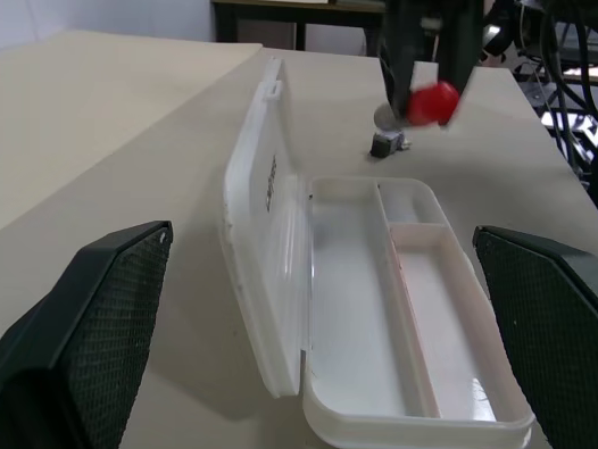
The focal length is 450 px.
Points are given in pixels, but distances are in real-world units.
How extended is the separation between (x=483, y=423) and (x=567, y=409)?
107 mm

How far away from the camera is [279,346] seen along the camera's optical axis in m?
0.14

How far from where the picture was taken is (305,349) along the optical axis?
7.29 inches

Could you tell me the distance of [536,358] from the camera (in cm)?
7.8

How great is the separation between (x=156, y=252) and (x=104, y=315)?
1.09 inches

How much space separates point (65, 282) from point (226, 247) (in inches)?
1.91

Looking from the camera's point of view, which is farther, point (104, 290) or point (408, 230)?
point (408, 230)

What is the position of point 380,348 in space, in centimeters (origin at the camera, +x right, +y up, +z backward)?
(3.8, -5.8, -21.1)

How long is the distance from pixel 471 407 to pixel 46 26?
0.84 m

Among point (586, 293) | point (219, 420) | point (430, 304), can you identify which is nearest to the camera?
point (586, 293)

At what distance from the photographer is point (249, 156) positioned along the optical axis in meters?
0.13

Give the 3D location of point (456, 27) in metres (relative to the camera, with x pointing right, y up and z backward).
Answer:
(0.082, 0.103, -0.231)

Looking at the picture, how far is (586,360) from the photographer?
0.07 metres

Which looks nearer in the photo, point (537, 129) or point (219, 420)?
point (219, 420)

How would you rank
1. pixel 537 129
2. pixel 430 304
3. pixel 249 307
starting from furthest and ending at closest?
1. pixel 537 129
2. pixel 430 304
3. pixel 249 307

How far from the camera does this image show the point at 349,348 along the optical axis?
8.35 inches

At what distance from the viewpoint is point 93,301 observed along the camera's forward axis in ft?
0.21

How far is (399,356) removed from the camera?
0.21 meters

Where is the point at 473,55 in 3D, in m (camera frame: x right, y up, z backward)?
(0.092, 0.090, -0.235)

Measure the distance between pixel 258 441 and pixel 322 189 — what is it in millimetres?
186

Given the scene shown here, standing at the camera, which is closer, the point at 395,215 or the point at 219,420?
the point at 219,420

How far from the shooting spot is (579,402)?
0.220 ft

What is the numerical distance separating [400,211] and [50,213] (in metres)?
0.25
